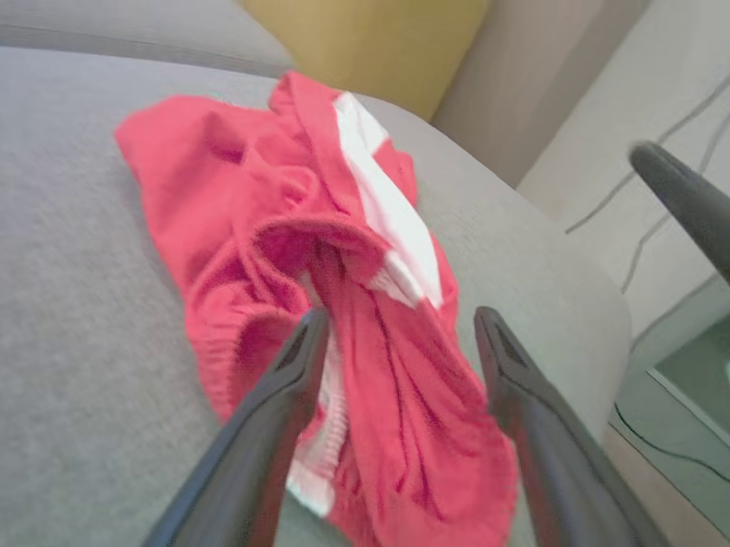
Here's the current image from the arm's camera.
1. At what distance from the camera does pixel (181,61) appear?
I'd estimate 20.1 in.
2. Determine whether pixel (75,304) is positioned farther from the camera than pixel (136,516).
yep
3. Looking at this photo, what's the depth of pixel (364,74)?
27.0 in.
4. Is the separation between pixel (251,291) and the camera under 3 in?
nope
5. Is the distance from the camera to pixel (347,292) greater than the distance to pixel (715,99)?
nope
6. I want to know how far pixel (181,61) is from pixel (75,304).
Approximately 19.1 in.
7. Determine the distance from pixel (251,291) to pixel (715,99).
40.5 in or so.
